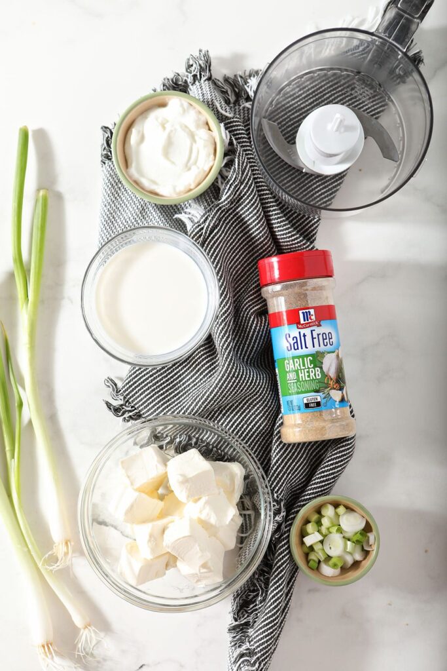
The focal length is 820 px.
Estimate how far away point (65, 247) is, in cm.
64.6
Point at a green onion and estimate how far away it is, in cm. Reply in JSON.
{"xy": [28, 334], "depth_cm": 62.9}
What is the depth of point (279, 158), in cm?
62.5
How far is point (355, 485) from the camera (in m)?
0.643
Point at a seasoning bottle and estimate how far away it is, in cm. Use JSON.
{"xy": [306, 345], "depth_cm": 58.2}
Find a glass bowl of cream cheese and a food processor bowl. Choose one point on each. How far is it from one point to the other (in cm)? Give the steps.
Glass bowl of cream cheese: pixel (183, 549), depth ~ 56.1 cm
Food processor bowl: pixel (354, 88), depth ~ 63.4 cm
Offset across the image ~ 36.0 cm
Depth offset = 63.4 - 56.1 = 7.3 cm
Total distance = sqrt(offset across the image**2 + depth offset**2) = sqrt(36.0**2 + 7.3**2) = 36.7 cm
